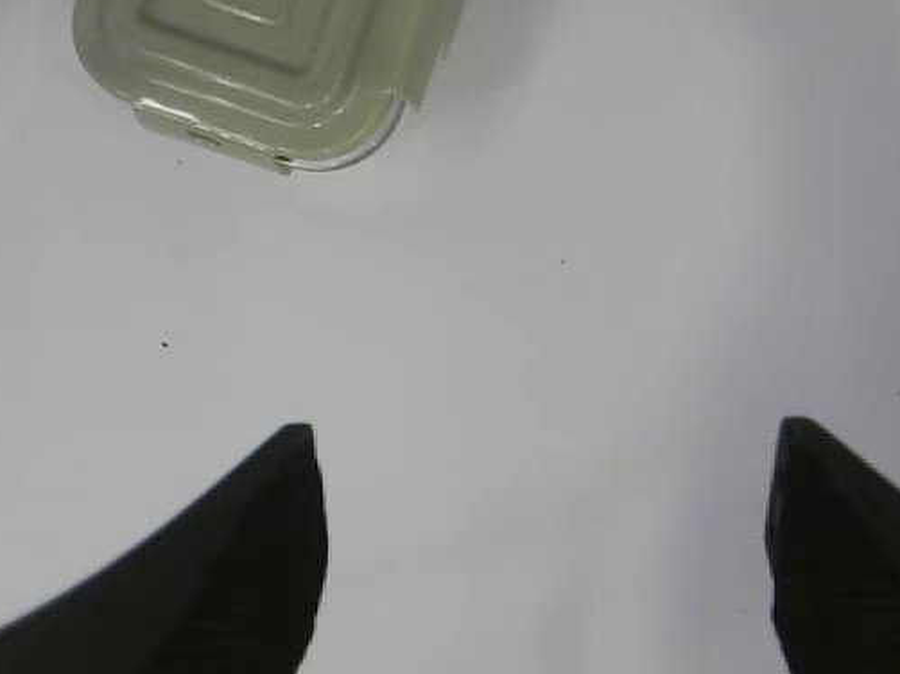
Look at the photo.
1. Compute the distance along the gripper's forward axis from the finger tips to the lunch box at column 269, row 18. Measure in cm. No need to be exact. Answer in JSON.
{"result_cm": 17}
